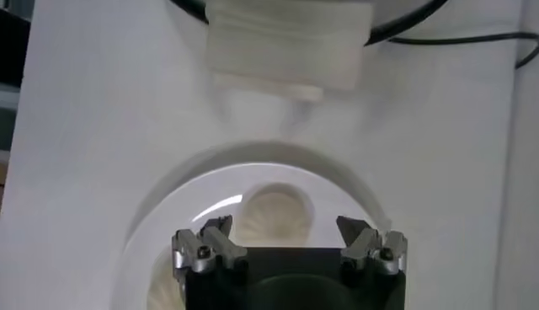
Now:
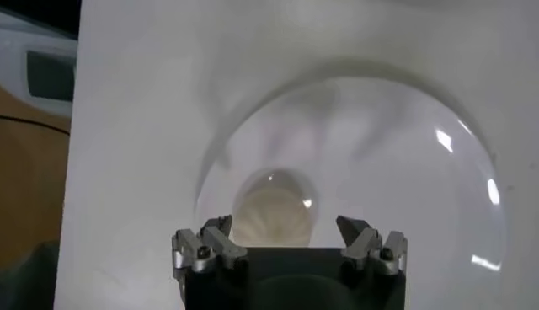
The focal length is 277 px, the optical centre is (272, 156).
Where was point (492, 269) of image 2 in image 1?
out of view
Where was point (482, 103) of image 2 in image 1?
[378, 172]
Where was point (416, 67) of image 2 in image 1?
[318, 143]
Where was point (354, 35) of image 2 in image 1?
[262, 118]
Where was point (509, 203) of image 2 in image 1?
[410, 260]
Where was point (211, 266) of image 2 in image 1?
on the gripper
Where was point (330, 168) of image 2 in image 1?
[244, 235]
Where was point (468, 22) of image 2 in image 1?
[360, 104]
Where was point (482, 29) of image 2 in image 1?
[372, 110]
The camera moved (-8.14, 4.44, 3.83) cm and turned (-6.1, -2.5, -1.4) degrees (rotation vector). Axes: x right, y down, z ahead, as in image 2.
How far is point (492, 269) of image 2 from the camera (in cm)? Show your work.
Match in image 1: out of view, so can't triangulate
Depth by eye: about 30.8 cm
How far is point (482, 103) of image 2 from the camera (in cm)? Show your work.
Match in image 1: (378, 172)
Lens distortion: small
Without the rotation = (378, 172) rotated by (6.1, 2.5, 1.4) degrees = (392, 145)
Parallax in x = 392 - 482 = -90 px
Pixels from centre = 392 - 272 = 120 px
Depth = (focal length * move right - pixels from centre * move ahead) / parallax = (277 * (-8.14) - 120 * 3.83) / (-90) = (-2254.78 - 459.6) / (-90) = -2714.38 / (-90) = 30.2 cm
